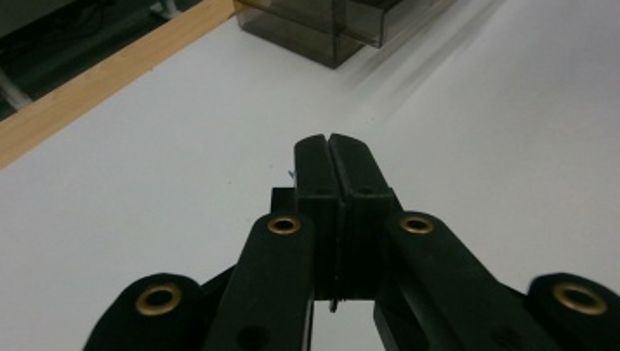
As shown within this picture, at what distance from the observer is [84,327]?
21.7 centimetres

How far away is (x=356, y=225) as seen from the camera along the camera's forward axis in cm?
8.6

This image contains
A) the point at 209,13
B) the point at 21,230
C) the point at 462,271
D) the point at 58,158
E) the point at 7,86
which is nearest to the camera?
the point at 462,271

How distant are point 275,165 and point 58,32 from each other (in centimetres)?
209.9

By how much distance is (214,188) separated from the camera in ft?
0.907

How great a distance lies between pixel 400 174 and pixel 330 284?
7.64 inches

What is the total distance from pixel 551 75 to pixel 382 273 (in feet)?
1.083

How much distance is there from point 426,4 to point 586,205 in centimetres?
20.4

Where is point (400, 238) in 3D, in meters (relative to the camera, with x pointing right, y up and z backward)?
(0.018, -0.012, -0.074)

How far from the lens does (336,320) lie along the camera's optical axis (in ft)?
0.691

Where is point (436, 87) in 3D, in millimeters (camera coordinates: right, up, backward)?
(110, 76, -331)

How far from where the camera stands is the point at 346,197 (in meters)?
0.088

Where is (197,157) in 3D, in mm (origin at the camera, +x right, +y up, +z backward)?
(-89, 14, -297)

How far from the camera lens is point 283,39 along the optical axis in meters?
0.374

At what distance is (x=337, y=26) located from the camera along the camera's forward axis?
325 millimetres

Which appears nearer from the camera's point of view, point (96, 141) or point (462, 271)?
point (462, 271)

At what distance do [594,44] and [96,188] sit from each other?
44.9cm

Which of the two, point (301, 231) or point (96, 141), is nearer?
point (301, 231)

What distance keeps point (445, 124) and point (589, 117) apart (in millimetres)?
108

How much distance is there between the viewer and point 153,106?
0.341 metres

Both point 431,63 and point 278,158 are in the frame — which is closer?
point 278,158

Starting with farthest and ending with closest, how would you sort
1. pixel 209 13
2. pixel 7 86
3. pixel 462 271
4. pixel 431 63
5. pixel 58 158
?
pixel 7 86 → pixel 209 13 → pixel 431 63 → pixel 58 158 → pixel 462 271

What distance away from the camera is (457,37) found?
37.6cm
